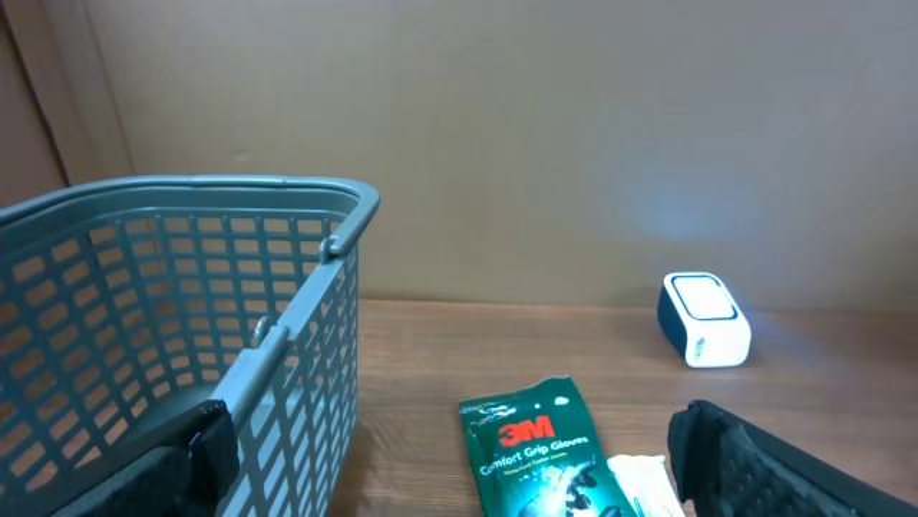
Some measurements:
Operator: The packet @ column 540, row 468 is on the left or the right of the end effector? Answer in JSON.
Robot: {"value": "right"}
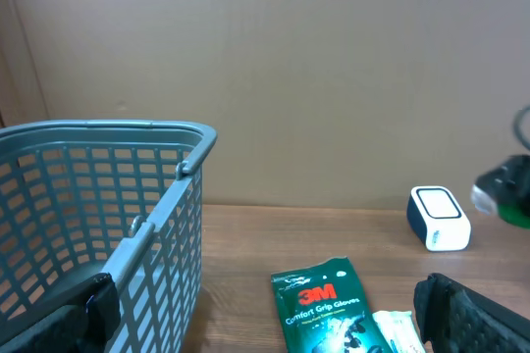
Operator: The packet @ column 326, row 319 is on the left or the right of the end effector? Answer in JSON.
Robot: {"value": "right"}
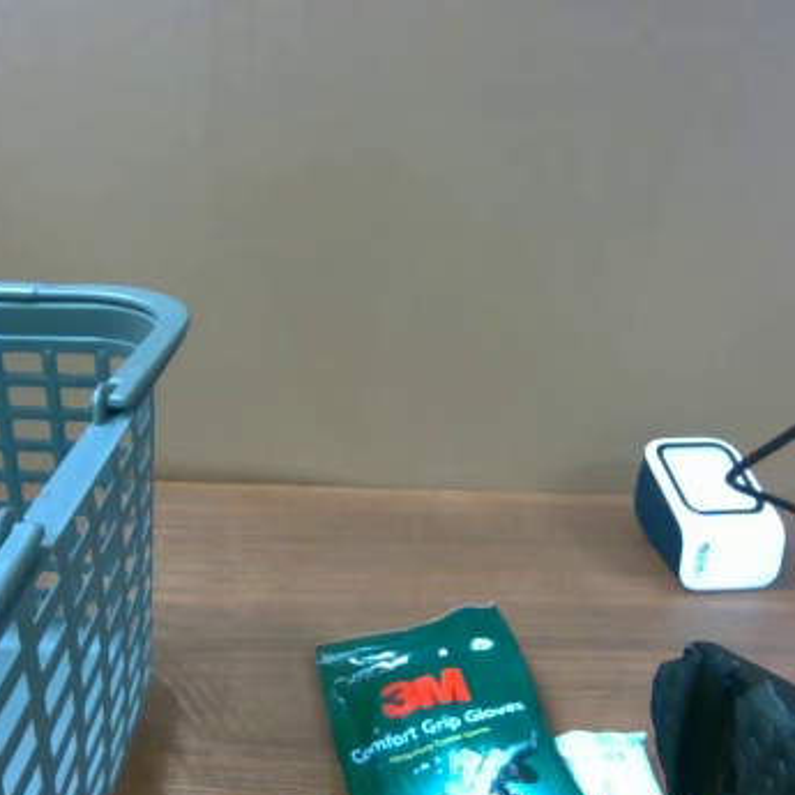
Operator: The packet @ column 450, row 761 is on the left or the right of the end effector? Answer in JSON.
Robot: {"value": "right"}
